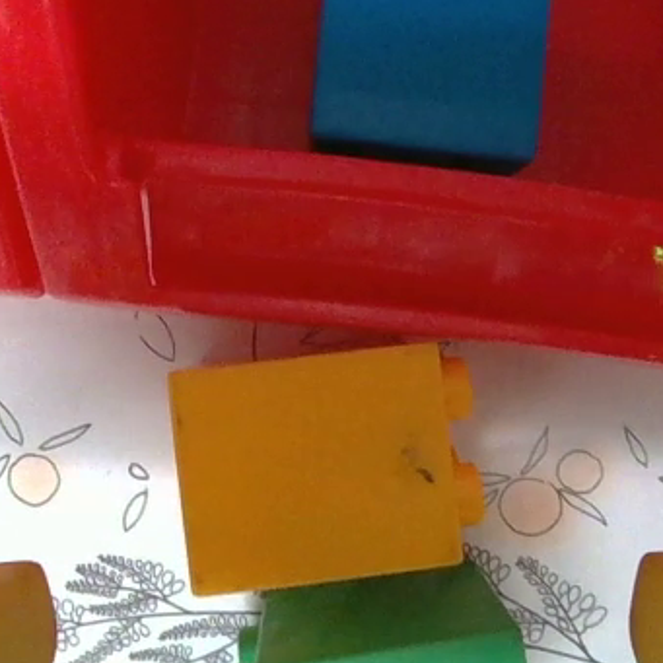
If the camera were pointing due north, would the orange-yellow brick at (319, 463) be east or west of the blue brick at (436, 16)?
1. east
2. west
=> 2.
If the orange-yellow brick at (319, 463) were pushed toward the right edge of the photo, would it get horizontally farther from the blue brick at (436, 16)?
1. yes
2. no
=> 2.
